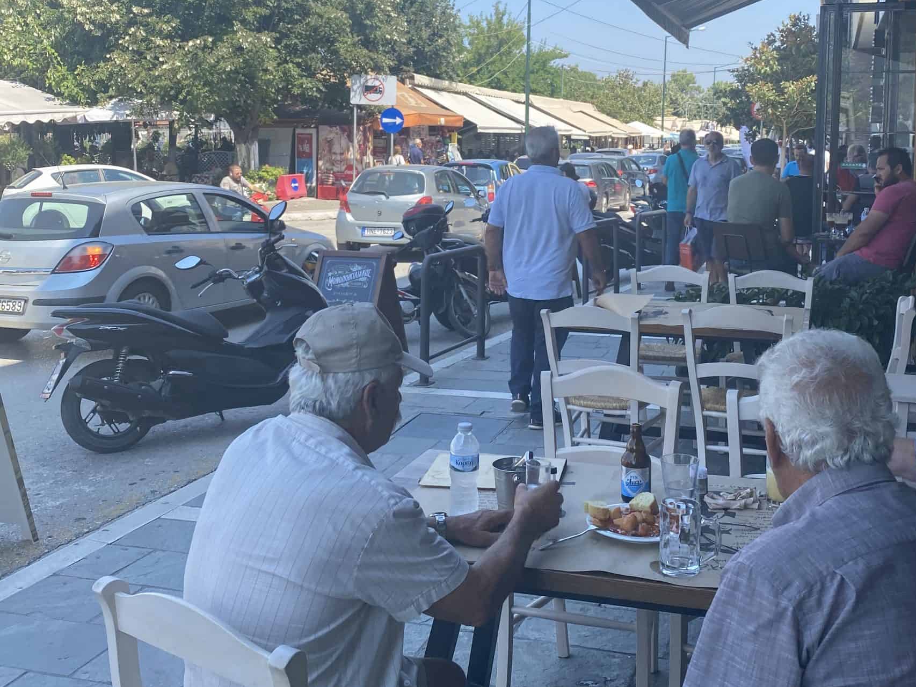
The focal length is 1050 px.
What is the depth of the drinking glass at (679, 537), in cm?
256.2
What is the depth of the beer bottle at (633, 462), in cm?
311.1
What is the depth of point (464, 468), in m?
3.074
